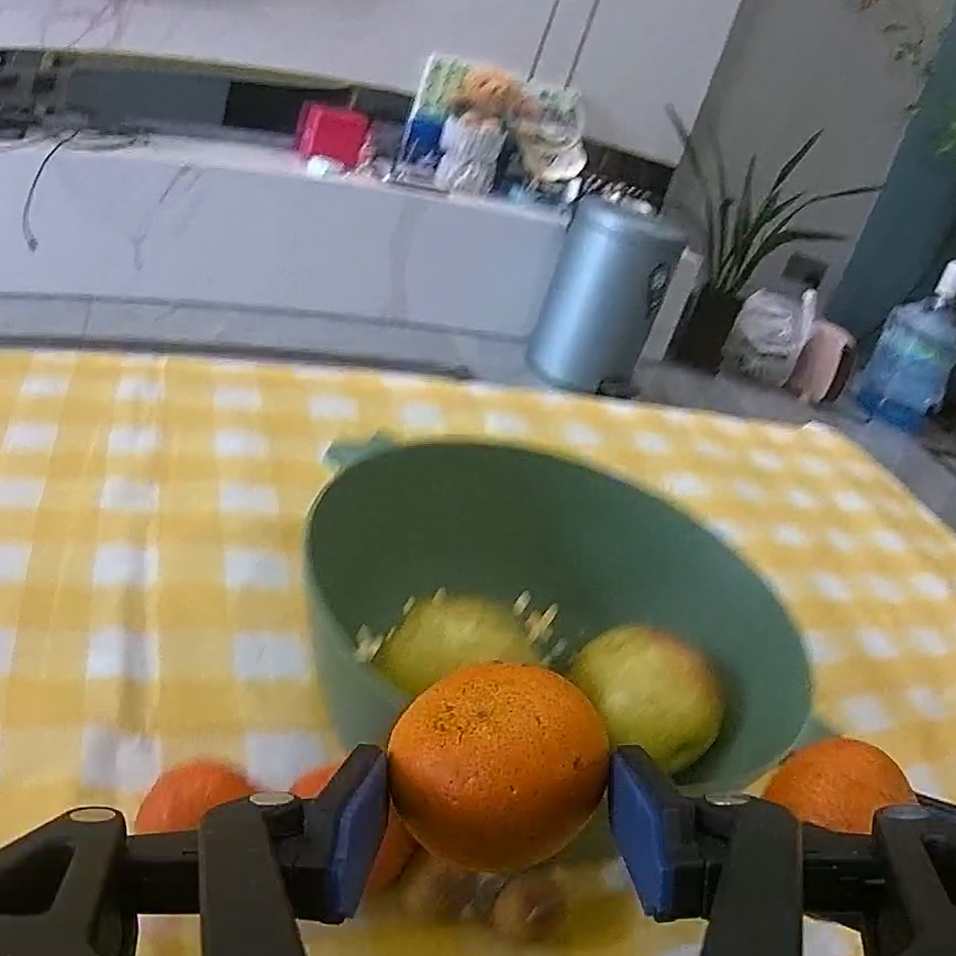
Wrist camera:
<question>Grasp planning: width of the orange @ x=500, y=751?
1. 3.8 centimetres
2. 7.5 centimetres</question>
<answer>1. 3.8 centimetres</answer>
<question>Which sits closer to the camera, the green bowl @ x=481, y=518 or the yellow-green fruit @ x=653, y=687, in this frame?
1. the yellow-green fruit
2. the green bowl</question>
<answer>1. the yellow-green fruit</answer>
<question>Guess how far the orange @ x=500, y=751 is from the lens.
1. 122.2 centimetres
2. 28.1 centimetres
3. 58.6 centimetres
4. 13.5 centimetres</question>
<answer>4. 13.5 centimetres</answer>
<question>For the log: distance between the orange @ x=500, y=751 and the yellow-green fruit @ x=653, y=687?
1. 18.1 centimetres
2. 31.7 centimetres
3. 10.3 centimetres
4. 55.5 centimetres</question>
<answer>1. 18.1 centimetres</answer>
